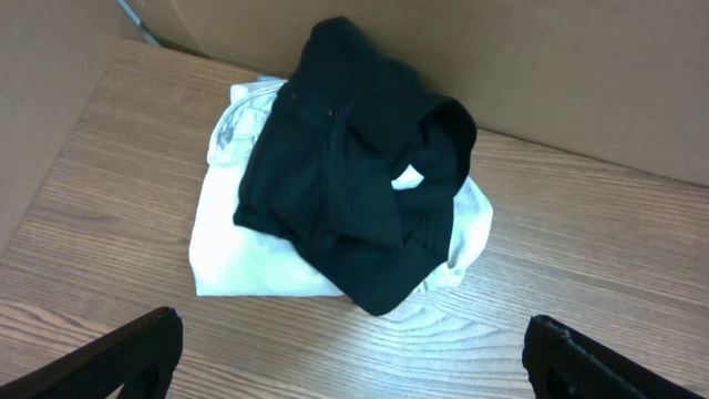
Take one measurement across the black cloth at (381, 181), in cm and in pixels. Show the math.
Real size ≈ 21.3 cm
Endpoints: (272, 109), (451, 228)
Size in pixels = √((451 - 272)² + (228 - 109)²) = 215 px
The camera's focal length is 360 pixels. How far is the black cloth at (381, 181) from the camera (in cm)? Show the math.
Distance = focal length · real size / size in pixels = 360 · 21.3 / 215 = 35.7 cm
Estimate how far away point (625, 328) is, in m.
0.433
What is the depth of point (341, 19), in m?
0.369
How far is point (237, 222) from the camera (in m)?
0.352
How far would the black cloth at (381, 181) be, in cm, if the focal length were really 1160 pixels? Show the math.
Distance = focal length · real size / size in pixels = 1160 · 21.3 / 215 = 114.9 cm
